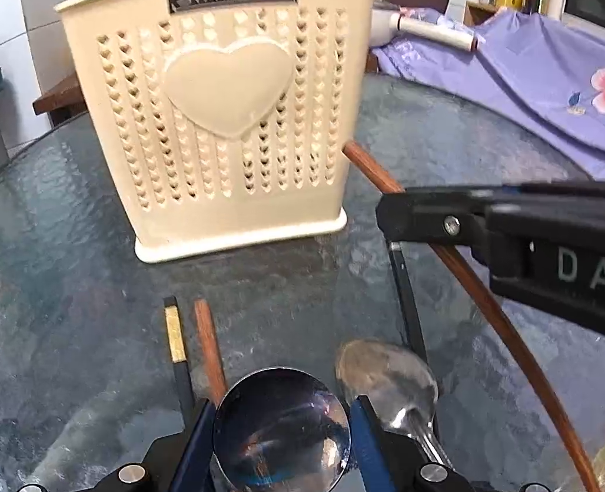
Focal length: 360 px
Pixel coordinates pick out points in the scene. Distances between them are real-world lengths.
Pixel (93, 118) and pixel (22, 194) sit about 9 inches from each other.
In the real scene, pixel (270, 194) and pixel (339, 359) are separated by 4 inches, point to point.
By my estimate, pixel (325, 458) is 4 inches from the camera.
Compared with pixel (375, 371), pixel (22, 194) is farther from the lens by 6 inches.
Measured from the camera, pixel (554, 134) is 24 inches away.
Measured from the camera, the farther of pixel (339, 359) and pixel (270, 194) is pixel (270, 194).
